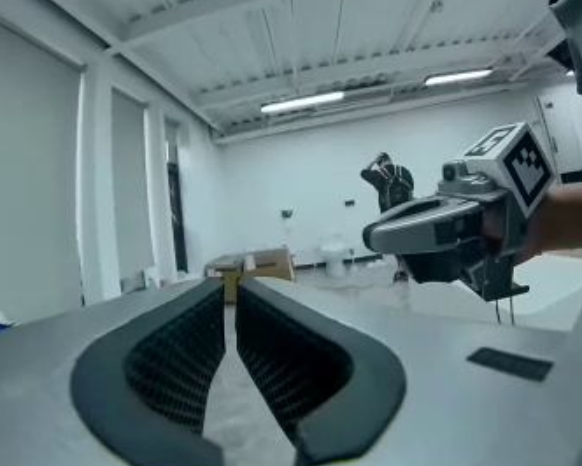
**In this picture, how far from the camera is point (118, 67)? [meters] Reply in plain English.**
Around 1.70 metres.

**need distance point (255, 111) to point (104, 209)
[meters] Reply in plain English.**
roughly 2.61 metres

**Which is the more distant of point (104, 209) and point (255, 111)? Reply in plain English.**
The more distant is point (255, 111).

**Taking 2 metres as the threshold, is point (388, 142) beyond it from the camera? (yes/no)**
yes

